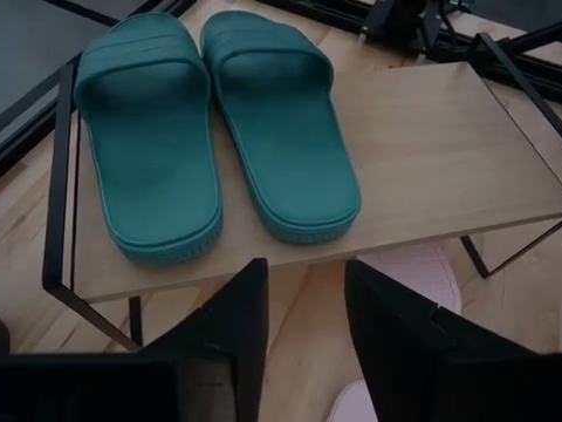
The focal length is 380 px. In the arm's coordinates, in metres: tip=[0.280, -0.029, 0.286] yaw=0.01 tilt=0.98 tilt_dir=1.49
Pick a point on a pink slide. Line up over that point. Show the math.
Pink slide: at (424, 272)
Where the gripper would land: below the image
Gap right in the image ≈ 0.169 m
Gap up in the image ≈ 0.125 m
Image right, in the arm's axes = (cos(yaw), sin(yaw)) = (cos(0.01), sin(0.01)) = (1.000, 0.010)
Image up, in the arm's axes = (-sin(yaw), cos(yaw)) = (-0.010, 1.000)
Move = gap right × image right + gap up × image up = 0.169 × (1.000, 0.010) + 0.125 × (-0.010, 1.000) = (0.168, 0.127) m
Target = tip + move = (0.280, -0.029) + (0.168, 0.127) = (0.448, 0.098) m
Length of the move = √(0.168² + 0.127²) = 0.211 m
Lined up before moving (within 0.02 m)? 0.211 ≥ 0.02, so no
